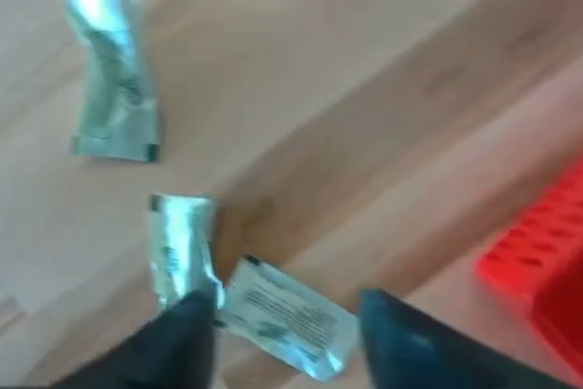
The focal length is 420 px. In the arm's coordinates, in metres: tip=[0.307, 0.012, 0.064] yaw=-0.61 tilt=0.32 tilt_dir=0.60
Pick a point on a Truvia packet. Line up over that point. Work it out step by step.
Truvia packet: at (274, 313)
Spot straight below the gripper: (263, 272)
Gap right in the image ≈ 0.004 m
Gap up in the image ≈ -0.018 m
Image right, in the arm's axes = (cos(yaw), sin(yaw)) = (cos(-0.61), sin(-0.61)) = (0.820, -0.573)
Image up, in the arm's axes = (-sin(yaw), cos(yaw)) = (0.573, 0.820)
Move = gap right × image right + gap up × image up = 0.004 × (0.820, -0.573) + (-0.018) × (0.573, 0.820) = (-0.007, -0.017) m
Goal = tip + move = (0.307, 0.012) + (-0.007, -0.017) = (0.300, -0.005) m
Distance to move = √((-0.007)² + (-0.017)²) = 0.018 m
Lined up already (within 0.02 m)? 0.018 < 0.02, so yes
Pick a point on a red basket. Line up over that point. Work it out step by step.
Red basket: at (560, 265)
Spot straight below the gripper: (263, 272)
Gap right in the image ≈ 0.102 m
Gap up in the image ≈ 0.006 m
Image right, in the arm's axes = (cos(yaw), sin(yaw)) = (cos(-0.61), sin(-0.61)) = (0.820, -0.573)
Image up, in the arm's axes = (-sin(yaw), cos(yaw)) = (0.573, 0.820)
Move = gap right × image right + gap up × image up = 0.102 × (0.820, -0.573) + 0.006 × (0.573, 0.820) = (0.087, -0.054) m
Goal = tip + move = (0.307, 0.012) + (0.087, -0.054) = (0.394, -0.042) m
Distance to move = √(0.087² + (-0.054)²) = 0.102 m
Lined up already (within 0.02 m)? 0.102 ≥ 0.02, so no
